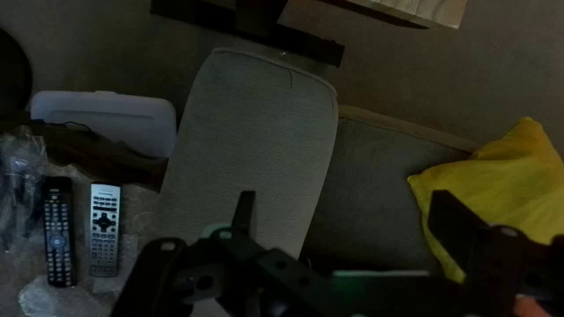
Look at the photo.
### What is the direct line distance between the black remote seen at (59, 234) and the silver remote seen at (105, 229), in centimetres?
7.8 centimetres.

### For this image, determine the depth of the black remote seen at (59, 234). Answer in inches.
23.3 inches.

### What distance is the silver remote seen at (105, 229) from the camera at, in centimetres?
60.5 centimetres.

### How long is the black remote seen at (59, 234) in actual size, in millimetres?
209 millimetres.

